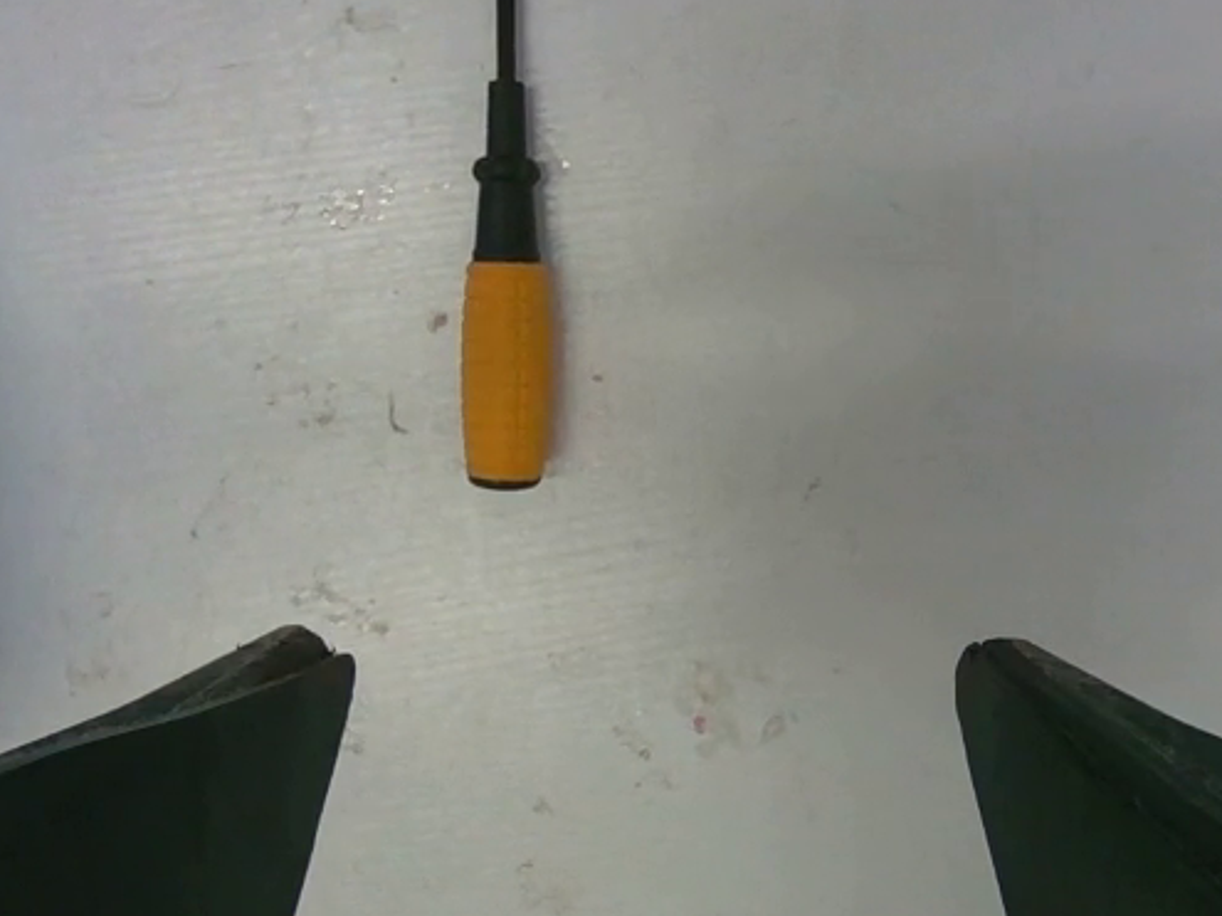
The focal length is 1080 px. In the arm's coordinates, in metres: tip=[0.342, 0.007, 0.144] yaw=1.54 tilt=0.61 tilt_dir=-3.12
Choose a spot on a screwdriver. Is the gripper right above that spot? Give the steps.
Screwdriver: pixel (504, 337)
Going straight down, the gripper lands at: (673, 455)
Error right in the image ≈ -0.039 m
Error up in the image ≈ 0.033 m
Image right, in the arm's axes = (cos(yaw), sin(yaw)) = (cos(1.54), sin(1.54)) = (0.031, 1.000)
Image up, in the arm's axes = (-sin(yaw), cos(yaw)) = (-1.000, 0.031)
Move = error right × image right + error up × image up = -0.039 × (0.031, 1.000) + 0.033 × (-1.000, 0.031) = (-0.034, -0.038) m
New position = tip + move = (0.342, 0.007) + (-0.034, -0.038) = (0.308, -0.031) m
Length of the move = √((-0.034)² + (-0.038)²) = 0.051 m
Lined up (within 0.02 m)? 0.051 ≥ 0.02, so no
